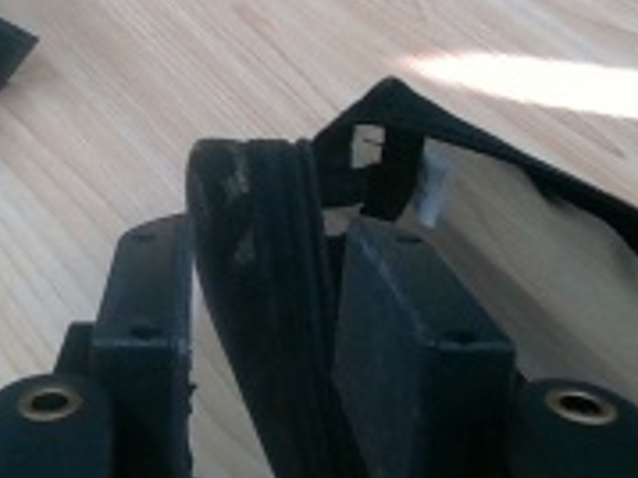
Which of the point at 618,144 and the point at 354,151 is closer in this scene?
the point at 354,151

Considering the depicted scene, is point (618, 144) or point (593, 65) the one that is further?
point (593, 65)

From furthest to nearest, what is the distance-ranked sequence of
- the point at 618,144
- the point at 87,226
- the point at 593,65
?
1. the point at 593,65
2. the point at 618,144
3. the point at 87,226

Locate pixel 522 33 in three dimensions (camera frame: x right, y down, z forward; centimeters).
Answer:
(7.9, -8.1, 32.6)

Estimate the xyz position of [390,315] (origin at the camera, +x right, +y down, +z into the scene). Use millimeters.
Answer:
(7, 8, 87)

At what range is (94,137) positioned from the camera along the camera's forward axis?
0.258 metres

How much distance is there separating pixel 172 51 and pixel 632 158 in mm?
168

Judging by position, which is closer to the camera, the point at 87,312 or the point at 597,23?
the point at 87,312

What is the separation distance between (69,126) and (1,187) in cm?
3.4

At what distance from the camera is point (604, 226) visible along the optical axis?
173 mm

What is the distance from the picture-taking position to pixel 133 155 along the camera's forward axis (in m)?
0.256

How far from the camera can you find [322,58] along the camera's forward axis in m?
0.300

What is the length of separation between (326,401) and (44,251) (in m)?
0.135

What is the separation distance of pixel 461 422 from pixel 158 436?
3.0 centimetres

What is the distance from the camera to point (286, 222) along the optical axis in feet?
0.499

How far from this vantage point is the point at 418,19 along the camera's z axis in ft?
1.061

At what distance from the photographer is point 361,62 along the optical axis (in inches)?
11.89

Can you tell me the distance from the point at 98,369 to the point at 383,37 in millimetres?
260

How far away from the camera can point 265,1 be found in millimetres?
318

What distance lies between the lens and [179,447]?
77 mm

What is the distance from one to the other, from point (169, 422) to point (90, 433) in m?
0.012

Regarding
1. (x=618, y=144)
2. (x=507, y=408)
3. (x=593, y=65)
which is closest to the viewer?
(x=507, y=408)

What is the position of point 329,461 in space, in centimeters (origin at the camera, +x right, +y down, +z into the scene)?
(0.1, 3.4, 11.9)
